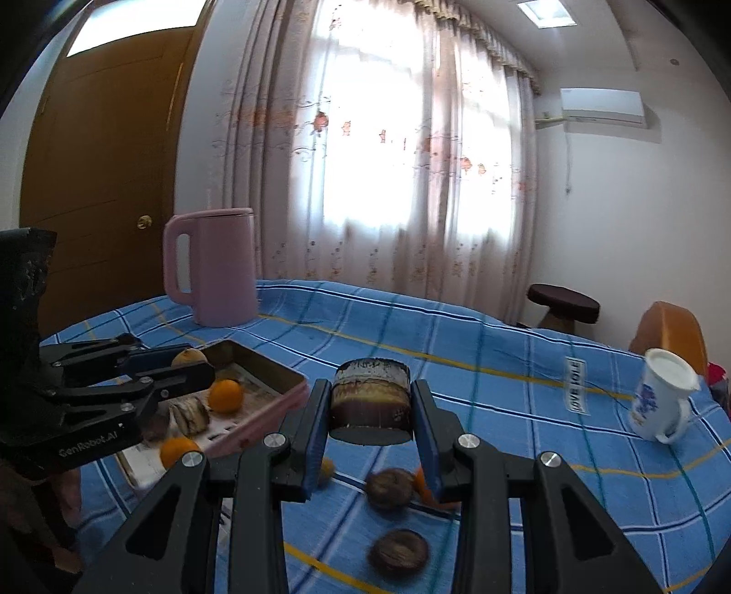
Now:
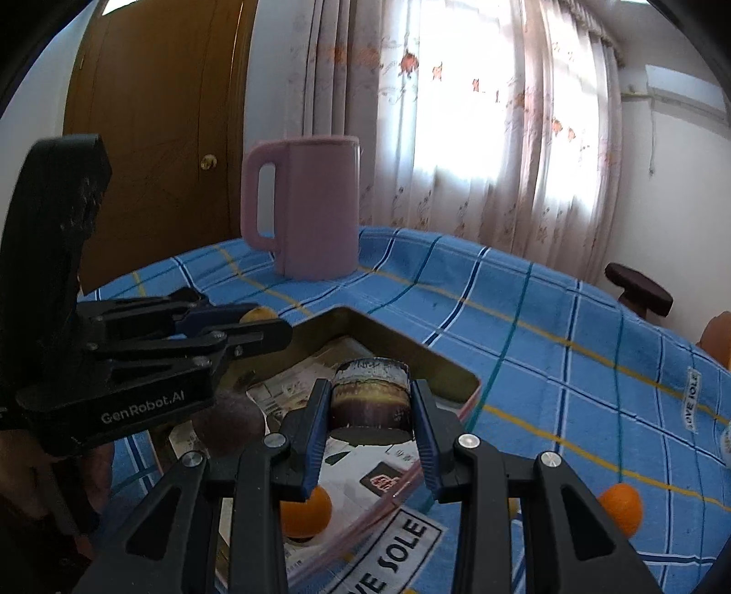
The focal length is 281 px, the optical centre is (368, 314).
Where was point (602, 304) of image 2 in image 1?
[462, 318]
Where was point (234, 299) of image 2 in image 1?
[160, 342]
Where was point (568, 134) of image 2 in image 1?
[478, 170]
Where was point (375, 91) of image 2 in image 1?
[289, 151]
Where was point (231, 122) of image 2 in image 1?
[164, 184]
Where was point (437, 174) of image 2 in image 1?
[348, 225]
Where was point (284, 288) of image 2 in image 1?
[198, 333]
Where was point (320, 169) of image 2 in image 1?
[221, 236]
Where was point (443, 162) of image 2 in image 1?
[353, 213]
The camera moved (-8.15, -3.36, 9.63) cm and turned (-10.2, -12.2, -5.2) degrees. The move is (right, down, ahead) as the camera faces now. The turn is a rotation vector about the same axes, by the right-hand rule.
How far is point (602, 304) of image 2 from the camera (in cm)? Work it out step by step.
Match in image 1: (462, 318)
Lens distortion: too large to triangulate
Depth by eye ~ 27.9 cm
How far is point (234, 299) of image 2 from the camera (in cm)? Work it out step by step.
Match in image 1: (160, 342)
Lens distortion: too large to triangulate
Depth by eye ~ 34.3 cm
